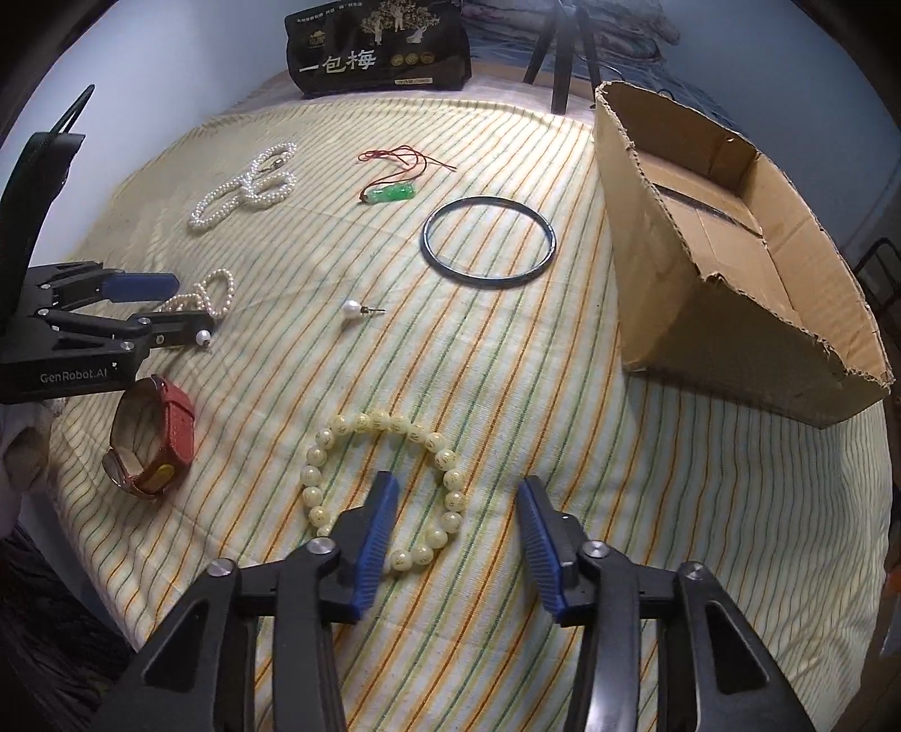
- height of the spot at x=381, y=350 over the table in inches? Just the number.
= 0.0
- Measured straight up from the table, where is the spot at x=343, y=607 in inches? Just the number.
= 1.9
